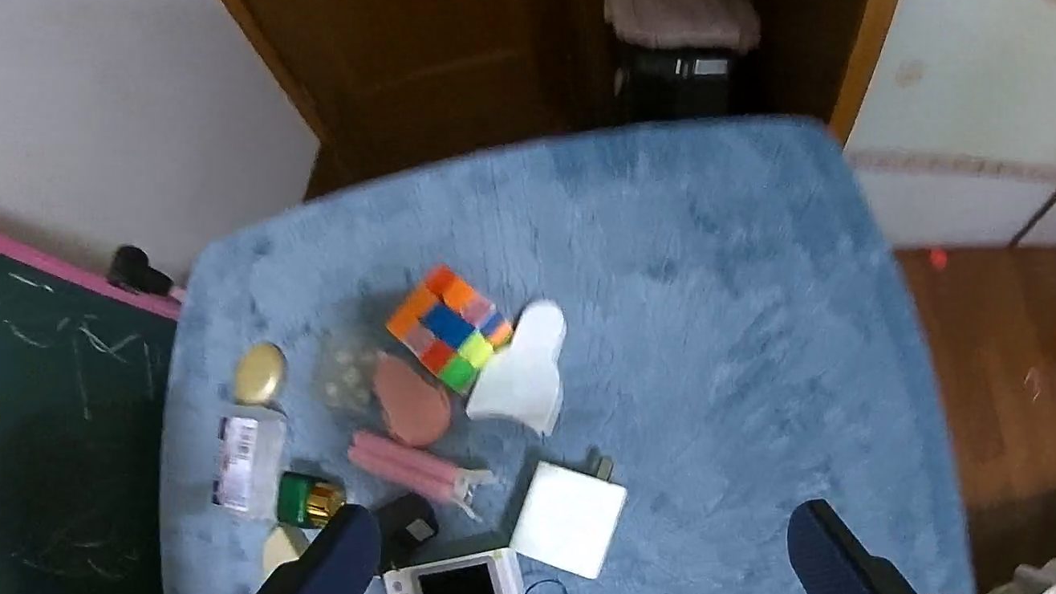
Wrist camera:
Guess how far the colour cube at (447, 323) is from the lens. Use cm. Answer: Depth: 28.6 centimetres.
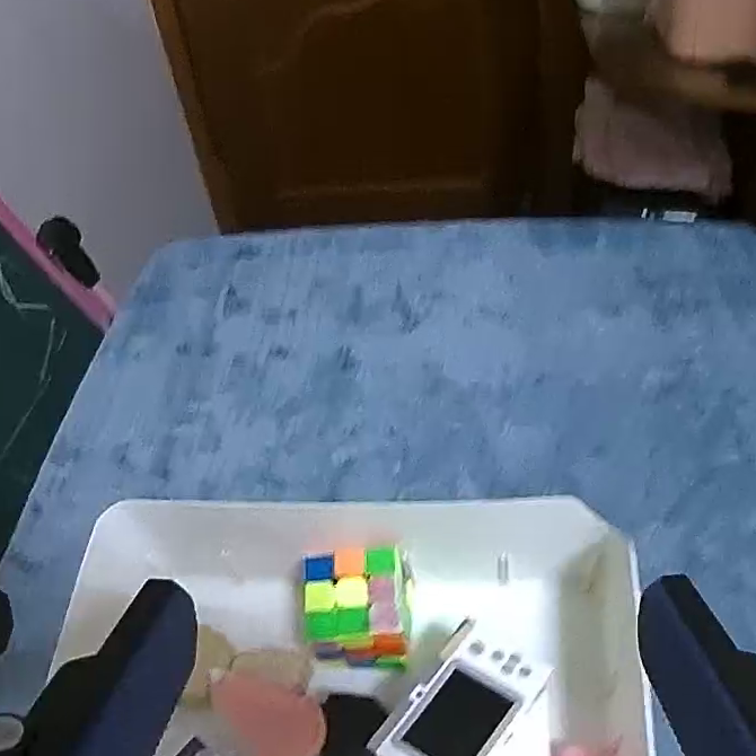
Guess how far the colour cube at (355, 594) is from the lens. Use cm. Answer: Depth: 37.3 centimetres.
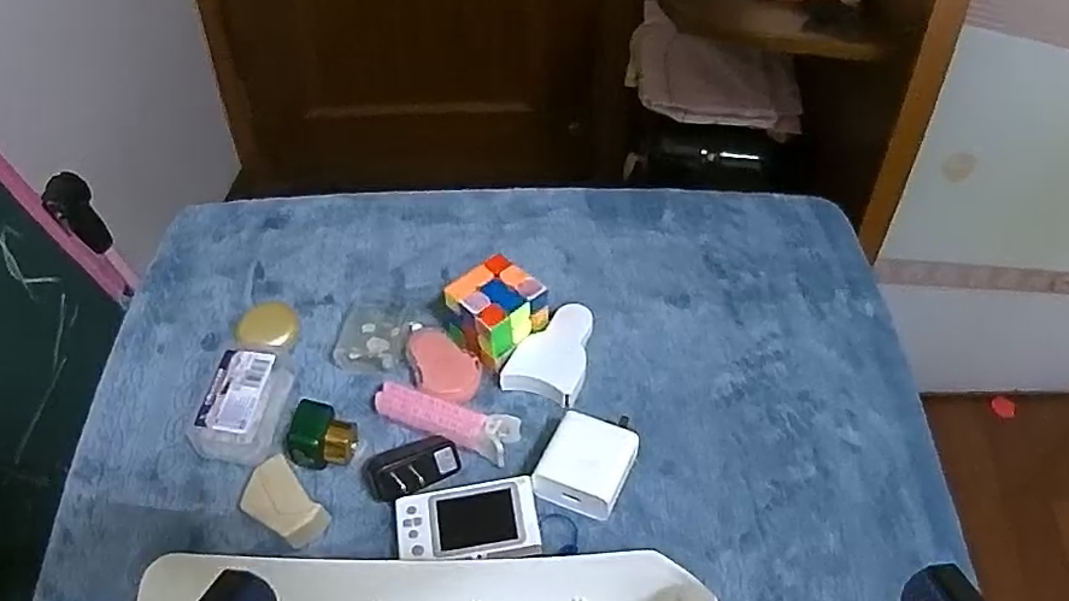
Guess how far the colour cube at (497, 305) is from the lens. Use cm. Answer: Depth: 51.7 centimetres.
